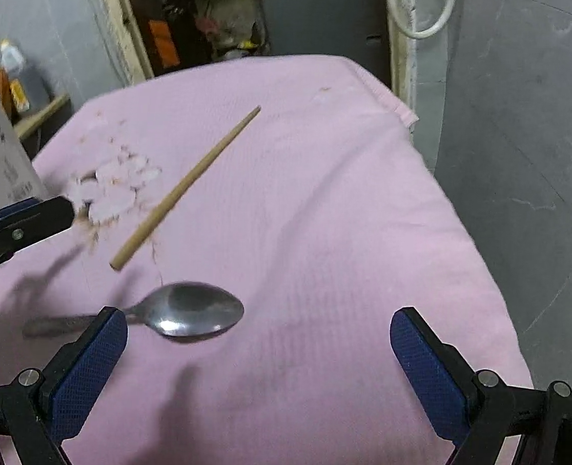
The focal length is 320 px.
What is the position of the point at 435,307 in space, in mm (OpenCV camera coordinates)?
(76, 38, 144)

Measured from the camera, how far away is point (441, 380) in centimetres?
7.4

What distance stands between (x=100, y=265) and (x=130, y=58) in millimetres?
717

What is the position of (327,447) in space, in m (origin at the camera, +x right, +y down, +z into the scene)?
(0.019, 0.090, 0.110)

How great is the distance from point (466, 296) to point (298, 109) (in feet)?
0.83

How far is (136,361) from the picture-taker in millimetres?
148

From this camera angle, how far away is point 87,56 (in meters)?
0.62

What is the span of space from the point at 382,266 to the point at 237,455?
12.0cm

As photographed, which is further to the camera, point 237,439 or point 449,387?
point 237,439

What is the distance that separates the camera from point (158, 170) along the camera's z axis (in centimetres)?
27.5

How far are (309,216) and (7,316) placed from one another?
252 mm

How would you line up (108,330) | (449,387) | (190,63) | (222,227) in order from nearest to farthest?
(449,387), (108,330), (222,227), (190,63)

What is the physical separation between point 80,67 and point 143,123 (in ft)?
1.86

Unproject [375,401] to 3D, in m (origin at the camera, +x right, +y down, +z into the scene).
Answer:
(0.040, 0.074, 0.120)

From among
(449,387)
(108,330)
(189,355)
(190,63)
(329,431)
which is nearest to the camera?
(449,387)

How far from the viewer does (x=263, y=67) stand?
423 mm

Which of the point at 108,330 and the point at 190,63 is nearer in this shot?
the point at 108,330

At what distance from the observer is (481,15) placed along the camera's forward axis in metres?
0.46

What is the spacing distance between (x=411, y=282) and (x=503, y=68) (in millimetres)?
605

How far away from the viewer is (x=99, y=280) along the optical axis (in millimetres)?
192

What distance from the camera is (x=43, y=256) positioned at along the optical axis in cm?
21.7

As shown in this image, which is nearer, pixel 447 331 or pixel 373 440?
pixel 373 440

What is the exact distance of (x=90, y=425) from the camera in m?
0.12
